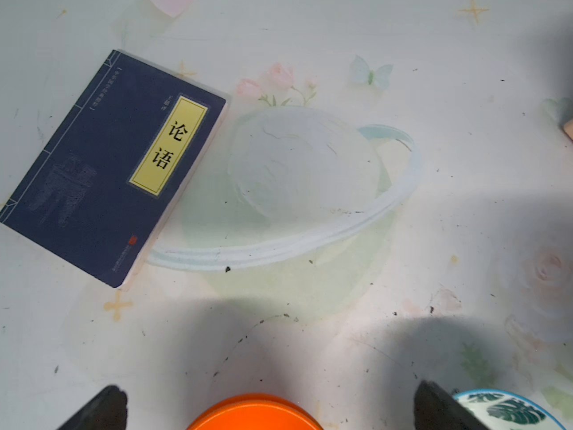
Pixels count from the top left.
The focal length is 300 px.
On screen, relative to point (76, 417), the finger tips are higher.
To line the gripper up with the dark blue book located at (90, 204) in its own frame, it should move 15.4 cm left and 2.0 cm down.
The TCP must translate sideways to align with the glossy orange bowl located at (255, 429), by 0.9 cm left.
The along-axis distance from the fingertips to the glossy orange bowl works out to 5.5 cm.
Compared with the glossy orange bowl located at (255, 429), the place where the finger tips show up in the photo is higher.
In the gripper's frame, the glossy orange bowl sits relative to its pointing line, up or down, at 12.1 cm down.
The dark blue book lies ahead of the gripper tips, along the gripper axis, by 17.0 cm.
